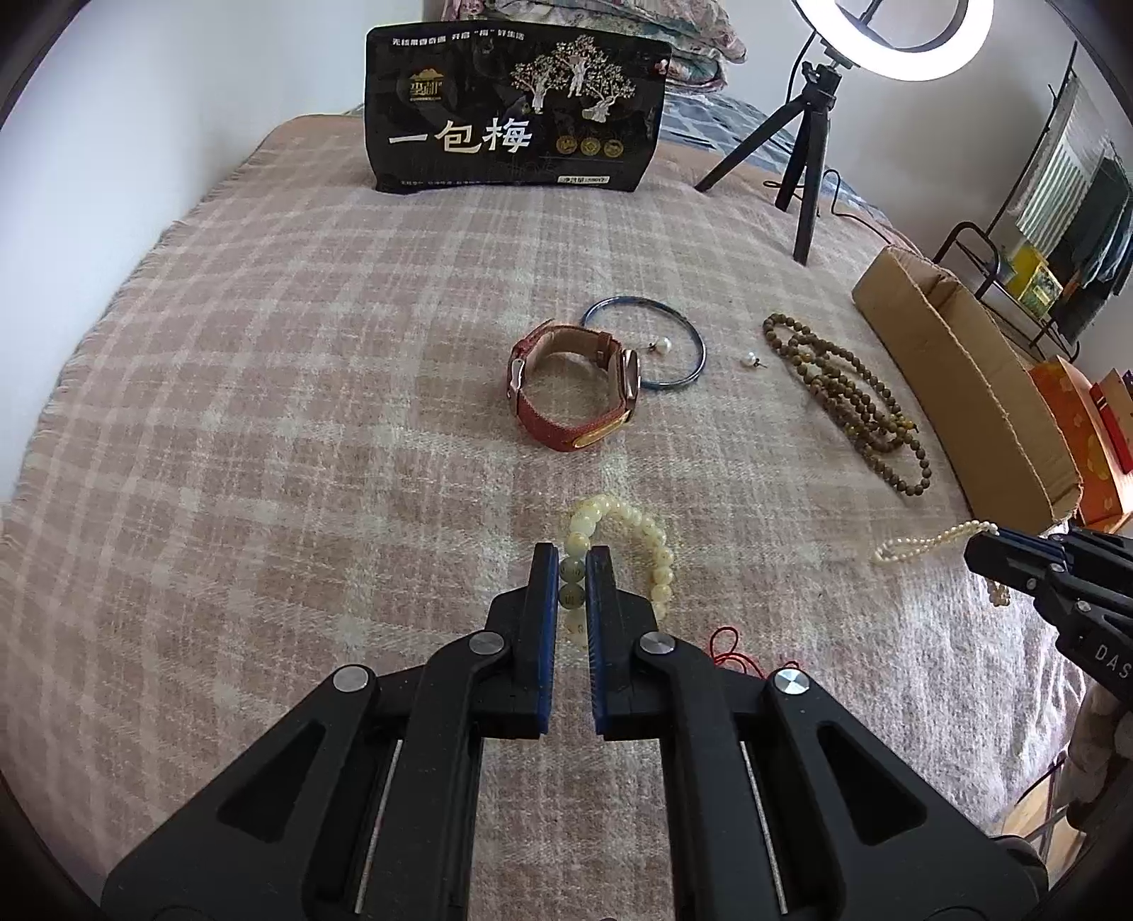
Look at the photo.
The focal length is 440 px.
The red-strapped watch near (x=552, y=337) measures 54 millimeters across.
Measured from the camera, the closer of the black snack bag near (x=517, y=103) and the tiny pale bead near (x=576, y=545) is the tiny pale bead.
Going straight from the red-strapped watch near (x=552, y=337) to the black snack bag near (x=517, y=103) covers 223 millimeters.
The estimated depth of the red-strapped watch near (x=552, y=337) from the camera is 197 millimeters.
